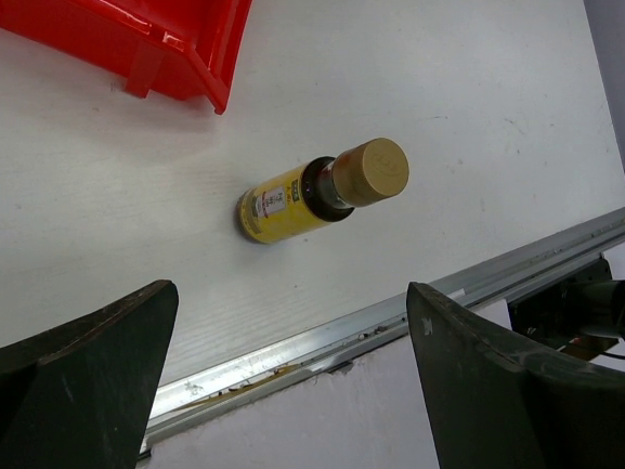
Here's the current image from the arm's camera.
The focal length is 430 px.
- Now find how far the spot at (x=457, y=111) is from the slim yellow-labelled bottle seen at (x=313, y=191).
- Approximately 0.29 m
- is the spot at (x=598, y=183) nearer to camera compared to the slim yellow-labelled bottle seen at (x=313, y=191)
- No
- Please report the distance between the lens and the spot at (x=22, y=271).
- Approximately 0.25 m
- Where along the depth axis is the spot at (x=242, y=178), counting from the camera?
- Approximately 0.32 m
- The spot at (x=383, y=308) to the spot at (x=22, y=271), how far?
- Approximately 0.27 m
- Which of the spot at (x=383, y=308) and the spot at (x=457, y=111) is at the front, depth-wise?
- The spot at (x=383, y=308)
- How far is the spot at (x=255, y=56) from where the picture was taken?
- Approximately 0.34 m
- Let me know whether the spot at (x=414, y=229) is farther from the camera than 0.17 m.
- Yes
